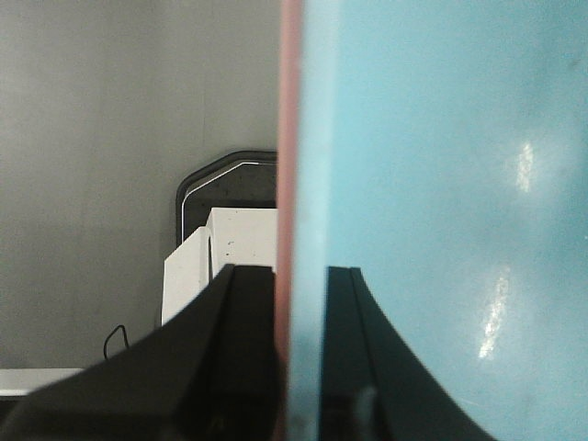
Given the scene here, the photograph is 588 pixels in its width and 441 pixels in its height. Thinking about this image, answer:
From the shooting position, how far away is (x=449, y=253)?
175 millimetres

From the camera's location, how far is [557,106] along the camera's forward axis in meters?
0.180

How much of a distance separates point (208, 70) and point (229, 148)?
207 millimetres

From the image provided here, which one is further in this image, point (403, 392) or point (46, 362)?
point (46, 362)

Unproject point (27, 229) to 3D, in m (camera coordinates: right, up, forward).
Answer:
(-0.564, -0.063, 1.003)

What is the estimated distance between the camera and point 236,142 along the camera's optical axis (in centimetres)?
110.9

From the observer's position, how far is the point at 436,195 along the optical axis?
0.169 m

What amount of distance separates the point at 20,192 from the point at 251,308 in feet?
3.426

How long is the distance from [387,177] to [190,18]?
0.966 m

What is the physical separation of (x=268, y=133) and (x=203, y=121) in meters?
0.305

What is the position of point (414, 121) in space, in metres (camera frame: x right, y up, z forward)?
(0.047, 0.028, 0.162)

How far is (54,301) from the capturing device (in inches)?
39.58

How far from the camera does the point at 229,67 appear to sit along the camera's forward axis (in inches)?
41.13

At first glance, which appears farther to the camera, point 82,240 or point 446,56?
point 82,240

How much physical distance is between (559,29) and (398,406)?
0.180m

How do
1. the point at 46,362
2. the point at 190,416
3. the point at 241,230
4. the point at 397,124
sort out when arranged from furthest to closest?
the point at 46,362 > the point at 241,230 > the point at 397,124 > the point at 190,416

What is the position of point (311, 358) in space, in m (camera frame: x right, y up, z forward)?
(0.005, -0.027, 0.078)

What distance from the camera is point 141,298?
3.394 feet

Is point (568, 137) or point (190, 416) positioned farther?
point (568, 137)

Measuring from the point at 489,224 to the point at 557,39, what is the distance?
81 mm

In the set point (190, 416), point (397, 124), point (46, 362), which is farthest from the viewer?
point (46, 362)

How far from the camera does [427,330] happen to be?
0.635 ft

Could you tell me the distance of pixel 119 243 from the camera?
0.981 metres
